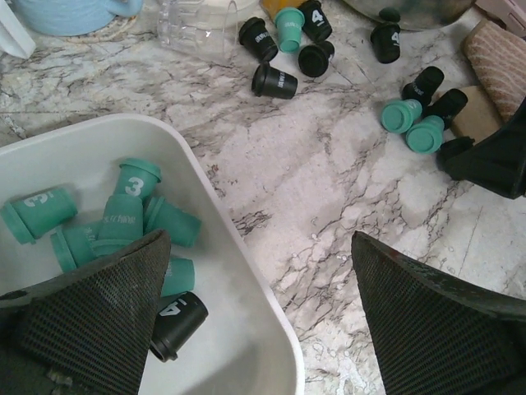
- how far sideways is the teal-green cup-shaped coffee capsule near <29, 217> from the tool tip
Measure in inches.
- Left: 6.3 in.
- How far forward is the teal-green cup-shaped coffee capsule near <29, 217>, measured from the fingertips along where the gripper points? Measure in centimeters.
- 5.4 cm.
